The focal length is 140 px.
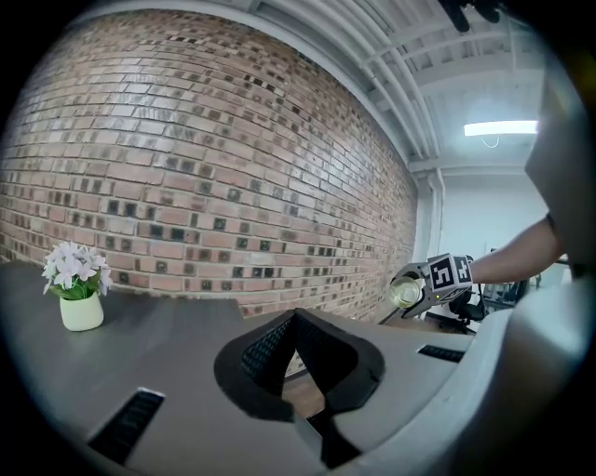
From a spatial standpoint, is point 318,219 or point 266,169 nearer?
point 266,169

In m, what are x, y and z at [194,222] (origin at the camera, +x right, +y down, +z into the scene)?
(-0.368, -0.049, 0.433)

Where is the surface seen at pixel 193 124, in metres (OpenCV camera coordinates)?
(-0.395, -0.428, 0.371)

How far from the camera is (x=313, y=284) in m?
0.78

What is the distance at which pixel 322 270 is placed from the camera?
0.81m

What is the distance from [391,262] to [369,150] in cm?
128.2

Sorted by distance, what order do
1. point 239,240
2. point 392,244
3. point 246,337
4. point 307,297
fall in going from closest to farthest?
point 246,337 < point 239,240 < point 307,297 < point 392,244

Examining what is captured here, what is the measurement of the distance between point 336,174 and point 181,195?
804 millimetres

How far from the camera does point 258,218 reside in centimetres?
56.9

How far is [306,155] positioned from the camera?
0.67 metres

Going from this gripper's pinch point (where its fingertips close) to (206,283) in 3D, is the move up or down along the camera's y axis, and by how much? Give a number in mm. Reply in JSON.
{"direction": "down", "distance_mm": 127}

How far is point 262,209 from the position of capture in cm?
57.5

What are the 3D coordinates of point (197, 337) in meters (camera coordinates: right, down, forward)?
(-0.259, 0.265, 0.271)

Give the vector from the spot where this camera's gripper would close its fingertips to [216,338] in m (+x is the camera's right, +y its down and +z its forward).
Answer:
(-0.222, 0.218, 0.181)

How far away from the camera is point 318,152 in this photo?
71.3 centimetres

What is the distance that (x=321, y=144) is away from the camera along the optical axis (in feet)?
2.37

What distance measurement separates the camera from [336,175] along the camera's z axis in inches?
31.85

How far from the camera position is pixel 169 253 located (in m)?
0.39

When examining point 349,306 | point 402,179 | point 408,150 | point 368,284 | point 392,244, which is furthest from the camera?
point 408,150

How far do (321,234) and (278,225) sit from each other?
0.27 m

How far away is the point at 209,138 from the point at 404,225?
2274 mm

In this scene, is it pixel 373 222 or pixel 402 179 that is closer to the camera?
pixel 373 222

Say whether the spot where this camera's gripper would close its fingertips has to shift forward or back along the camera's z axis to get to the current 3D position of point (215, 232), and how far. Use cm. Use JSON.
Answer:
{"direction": "forward", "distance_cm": 37.0}

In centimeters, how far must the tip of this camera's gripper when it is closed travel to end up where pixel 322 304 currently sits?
85.0

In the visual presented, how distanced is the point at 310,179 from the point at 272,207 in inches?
10.49

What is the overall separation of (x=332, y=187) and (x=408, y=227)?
6.075 ft

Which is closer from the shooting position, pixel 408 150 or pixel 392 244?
pixel 392 244
